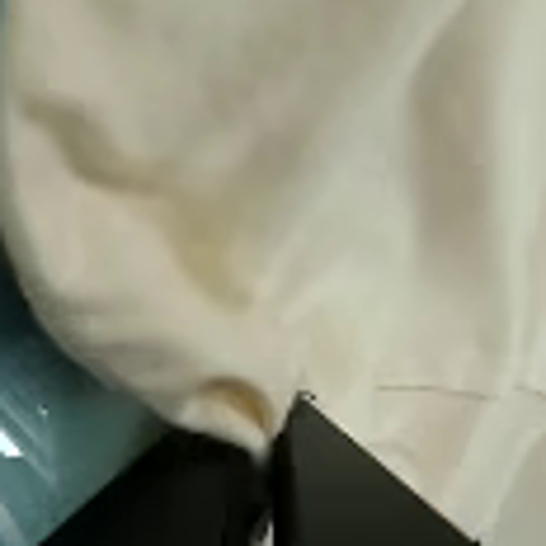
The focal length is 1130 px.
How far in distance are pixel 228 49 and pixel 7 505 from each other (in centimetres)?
7.5

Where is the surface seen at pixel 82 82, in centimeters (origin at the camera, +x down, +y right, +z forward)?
(-2.3, -2.3, 13.7)

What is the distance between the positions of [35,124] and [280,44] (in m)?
0.04

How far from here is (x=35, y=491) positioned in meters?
0.17

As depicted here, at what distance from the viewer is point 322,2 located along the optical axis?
0.519ft

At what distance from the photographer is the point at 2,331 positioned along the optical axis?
0.15 m

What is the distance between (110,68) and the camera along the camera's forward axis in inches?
5.52

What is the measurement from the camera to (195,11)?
0.481 ft

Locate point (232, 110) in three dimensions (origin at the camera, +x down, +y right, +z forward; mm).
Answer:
(-23, -6, 156)

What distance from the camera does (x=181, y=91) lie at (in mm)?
150

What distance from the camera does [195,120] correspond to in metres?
0.15

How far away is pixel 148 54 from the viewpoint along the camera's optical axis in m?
0.14

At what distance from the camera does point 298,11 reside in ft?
0.52

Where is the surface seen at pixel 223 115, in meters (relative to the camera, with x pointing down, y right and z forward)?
(-0.022, -0.007, 0.156)
